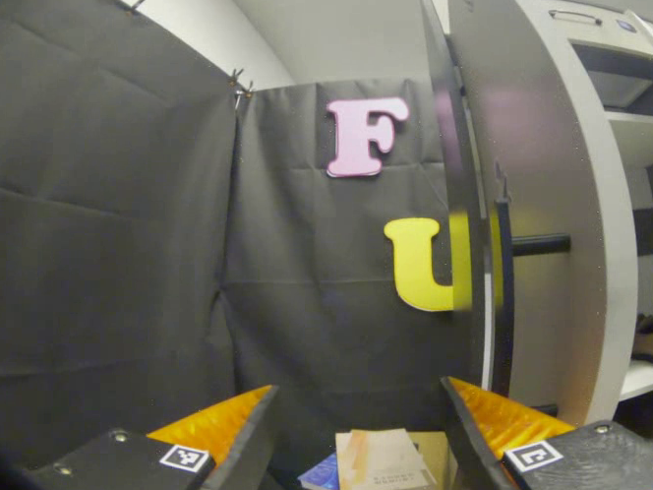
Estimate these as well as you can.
Between point [124, 155] and point [395, 318], how far is it? Use cm. Round it.
roughly 94 cm
Between point [174, 300] and point [373, 88], how far is it? Use cm. Round it.
roughly 109 cm
Between point [255, 354] and point [229, 394], how far is it? Use cm. Round it.
roughly 18 cm
In this photo, does point [373, 88] lie less than 80 cm from the point the shot was taken from?
No.
Work out how far point [193, 187] is from the camera's viewpoint. Use cm. Round it.
Depth: 89 cm.
Let me know the depth of point [124, 155]. Use cm. Round it.
I'd say 65 cm.
Find the depth of point [255, 354]. Use cm. Round it.
Somewhere near 95 cm.
